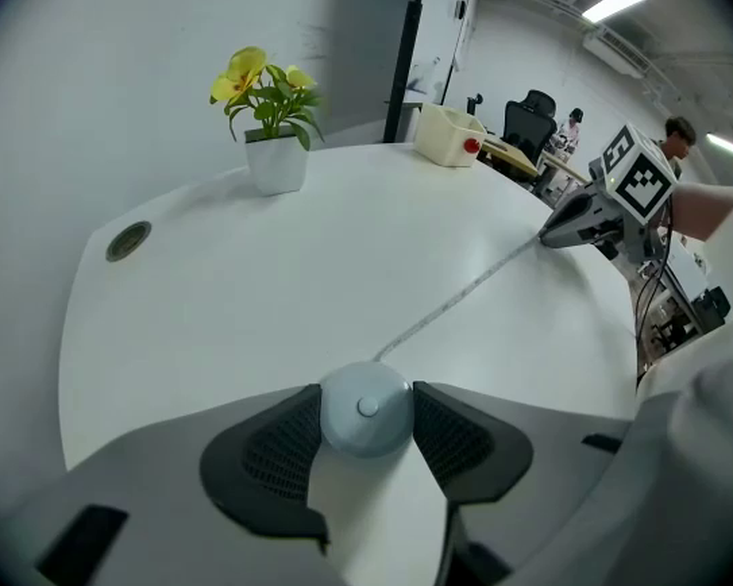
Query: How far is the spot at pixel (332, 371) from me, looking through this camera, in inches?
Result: 4.7 in
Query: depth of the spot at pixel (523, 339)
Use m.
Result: 0.151 m
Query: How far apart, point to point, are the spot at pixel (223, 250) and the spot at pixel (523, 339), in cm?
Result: 27.9 cm
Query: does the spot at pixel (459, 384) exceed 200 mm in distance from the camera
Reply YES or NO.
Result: NO
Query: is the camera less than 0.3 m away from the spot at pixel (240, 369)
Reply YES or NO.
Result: YES
